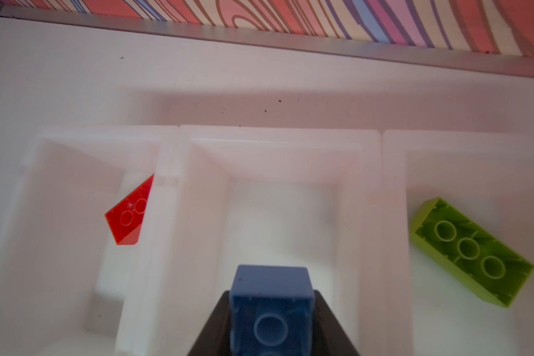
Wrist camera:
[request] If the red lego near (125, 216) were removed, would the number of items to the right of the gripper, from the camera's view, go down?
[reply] No
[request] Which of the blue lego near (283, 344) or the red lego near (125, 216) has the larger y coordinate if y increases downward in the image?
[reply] The blue lego
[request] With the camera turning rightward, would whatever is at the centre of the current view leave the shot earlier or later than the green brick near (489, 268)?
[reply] Earlier
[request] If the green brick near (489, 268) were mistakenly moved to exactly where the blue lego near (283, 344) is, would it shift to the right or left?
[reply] Left
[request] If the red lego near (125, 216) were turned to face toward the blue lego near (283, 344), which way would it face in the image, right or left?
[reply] Right
